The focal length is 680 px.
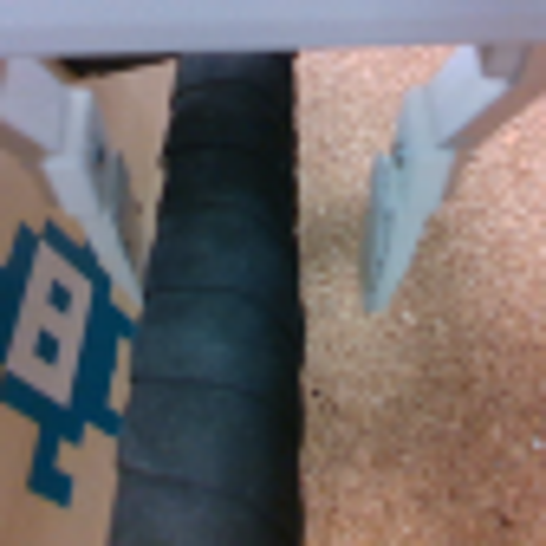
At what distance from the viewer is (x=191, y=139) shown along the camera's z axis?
152mm

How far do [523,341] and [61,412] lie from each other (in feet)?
0.534

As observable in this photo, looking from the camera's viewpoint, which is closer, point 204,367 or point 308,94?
point 204,367

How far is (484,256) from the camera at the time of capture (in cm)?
27.7

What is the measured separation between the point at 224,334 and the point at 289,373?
0.046 ft

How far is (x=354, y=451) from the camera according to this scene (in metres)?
0.252

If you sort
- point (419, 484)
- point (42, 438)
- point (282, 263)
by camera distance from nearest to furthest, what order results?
point (282, 263), point (42, 438), point (419, 484)

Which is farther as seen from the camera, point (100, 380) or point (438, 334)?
point (438, 334)

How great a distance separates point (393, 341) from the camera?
0.271 metres

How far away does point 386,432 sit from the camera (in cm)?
25.2

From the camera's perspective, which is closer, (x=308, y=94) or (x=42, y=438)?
(x=42, y=438)

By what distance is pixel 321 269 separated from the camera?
30.0 cm

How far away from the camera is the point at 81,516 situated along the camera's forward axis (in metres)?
0.181

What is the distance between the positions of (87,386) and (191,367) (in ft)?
0.284

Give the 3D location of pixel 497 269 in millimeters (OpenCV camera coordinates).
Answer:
(86, -2, 272)

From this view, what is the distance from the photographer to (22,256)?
7.08 inches

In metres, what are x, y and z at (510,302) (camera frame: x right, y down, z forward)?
(0.088, 0.011, 0.262)

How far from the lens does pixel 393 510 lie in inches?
9.31

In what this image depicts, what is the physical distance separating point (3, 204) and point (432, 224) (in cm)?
18.0

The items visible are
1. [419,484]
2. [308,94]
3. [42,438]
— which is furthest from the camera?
[308,94]

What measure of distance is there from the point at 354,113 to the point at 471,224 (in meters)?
0.093

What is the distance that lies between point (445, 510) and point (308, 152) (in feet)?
0.600

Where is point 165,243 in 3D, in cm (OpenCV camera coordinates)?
(-2.3, -0.6, 13.9)
